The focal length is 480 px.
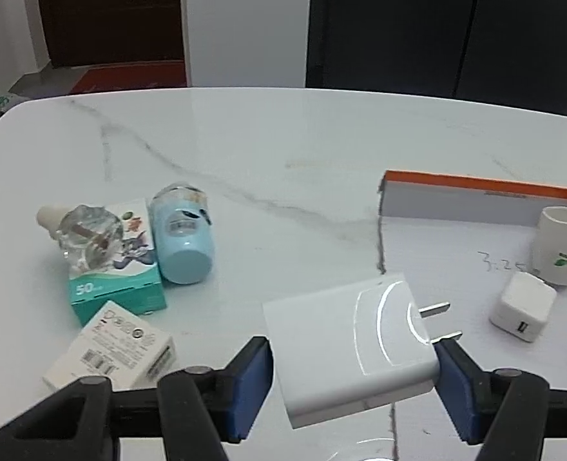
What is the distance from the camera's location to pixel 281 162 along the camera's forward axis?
483 mm

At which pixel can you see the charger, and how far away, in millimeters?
[350,347], 136 millimeters

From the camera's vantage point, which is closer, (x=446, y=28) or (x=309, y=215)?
(x=309, y=215)

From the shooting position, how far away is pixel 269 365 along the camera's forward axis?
13.6 centimetres

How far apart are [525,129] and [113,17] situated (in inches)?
84.26

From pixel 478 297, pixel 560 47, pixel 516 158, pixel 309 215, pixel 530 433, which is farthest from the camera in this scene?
pixel 560 47

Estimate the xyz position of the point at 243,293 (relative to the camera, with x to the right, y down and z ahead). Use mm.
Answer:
(-31, 47, 362)

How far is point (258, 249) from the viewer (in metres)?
0.396

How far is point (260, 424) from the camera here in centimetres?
28.5

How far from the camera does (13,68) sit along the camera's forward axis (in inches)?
81.63

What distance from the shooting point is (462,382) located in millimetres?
107

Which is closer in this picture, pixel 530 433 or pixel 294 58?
pixel 530 433

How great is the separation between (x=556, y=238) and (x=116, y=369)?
1.086ft

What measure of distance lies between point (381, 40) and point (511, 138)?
858 millimetres

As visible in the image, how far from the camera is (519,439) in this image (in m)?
0.069

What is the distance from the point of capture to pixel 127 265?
0.341 metres

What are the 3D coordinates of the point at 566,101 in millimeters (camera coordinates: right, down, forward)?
(902, -429, 1326)

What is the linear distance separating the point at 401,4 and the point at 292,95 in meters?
0.808
